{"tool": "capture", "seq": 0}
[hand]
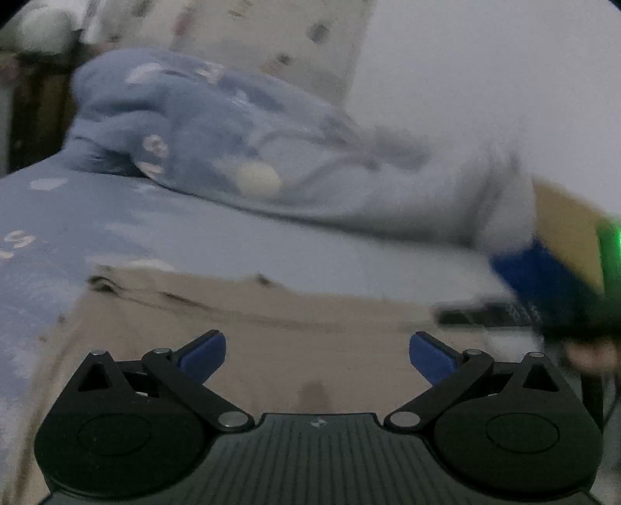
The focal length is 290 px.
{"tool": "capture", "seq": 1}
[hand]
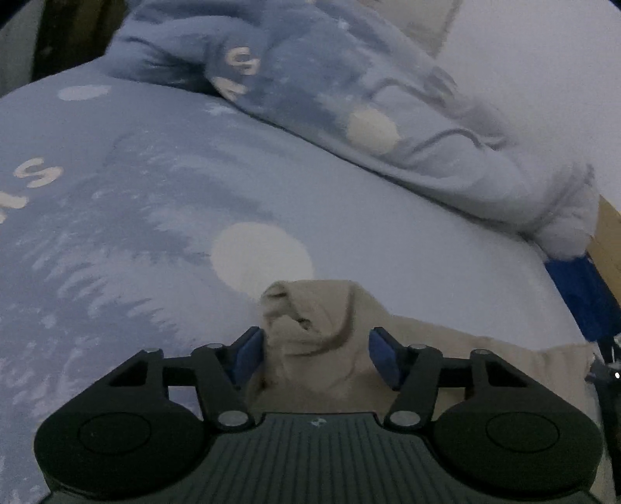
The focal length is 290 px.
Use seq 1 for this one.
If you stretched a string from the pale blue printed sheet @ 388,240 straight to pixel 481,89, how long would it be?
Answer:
994 mm
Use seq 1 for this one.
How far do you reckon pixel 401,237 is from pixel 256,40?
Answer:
371 mm
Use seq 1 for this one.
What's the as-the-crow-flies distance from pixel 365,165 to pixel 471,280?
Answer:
235 mm
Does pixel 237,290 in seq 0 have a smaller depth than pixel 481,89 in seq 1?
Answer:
Yes
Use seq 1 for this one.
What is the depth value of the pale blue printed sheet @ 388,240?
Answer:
310 mm
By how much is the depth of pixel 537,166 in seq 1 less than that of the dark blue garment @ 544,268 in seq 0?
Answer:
203 mm
